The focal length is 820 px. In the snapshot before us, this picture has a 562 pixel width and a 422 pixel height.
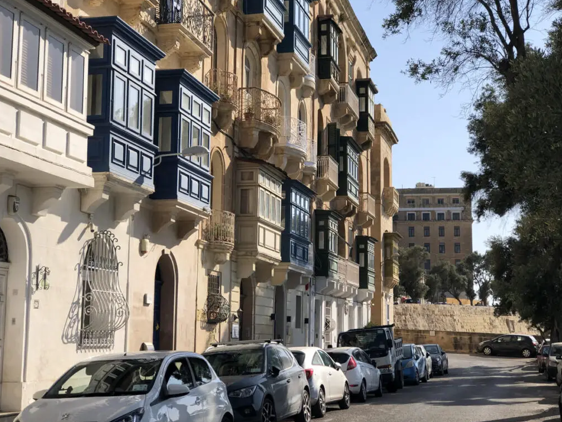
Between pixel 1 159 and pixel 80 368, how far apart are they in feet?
13.8

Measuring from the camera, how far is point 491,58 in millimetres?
21602

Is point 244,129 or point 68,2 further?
point 244,129

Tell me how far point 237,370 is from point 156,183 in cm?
694

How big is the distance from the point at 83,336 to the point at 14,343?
2308mm

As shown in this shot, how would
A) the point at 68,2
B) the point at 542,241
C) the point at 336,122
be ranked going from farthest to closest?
the point at 336,122
the point at 542,241
the point at 68,2

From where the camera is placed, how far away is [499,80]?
22.1 m

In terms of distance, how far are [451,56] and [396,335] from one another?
4636 centimetres

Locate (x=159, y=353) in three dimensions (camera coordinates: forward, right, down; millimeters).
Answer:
(10674, -1579, 1847)

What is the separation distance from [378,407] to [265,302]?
10.4 metres

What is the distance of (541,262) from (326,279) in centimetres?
948

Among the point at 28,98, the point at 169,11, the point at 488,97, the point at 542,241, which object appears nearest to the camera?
the point at 28,98

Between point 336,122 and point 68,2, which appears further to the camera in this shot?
point 336,122

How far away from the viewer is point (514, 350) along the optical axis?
197 feet

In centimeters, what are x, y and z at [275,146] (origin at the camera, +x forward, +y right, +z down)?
(2962, -20, -231)

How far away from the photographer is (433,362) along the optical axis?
122ft

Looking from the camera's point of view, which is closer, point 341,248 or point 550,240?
point 550,240

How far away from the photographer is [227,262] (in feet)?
83.1

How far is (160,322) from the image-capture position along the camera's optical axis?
21.6m

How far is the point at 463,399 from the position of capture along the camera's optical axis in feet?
71.2

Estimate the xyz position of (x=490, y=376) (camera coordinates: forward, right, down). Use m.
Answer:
(36.09, 9.21, 7.25)

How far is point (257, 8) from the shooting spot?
27.1 meters

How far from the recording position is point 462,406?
19325 millimetres
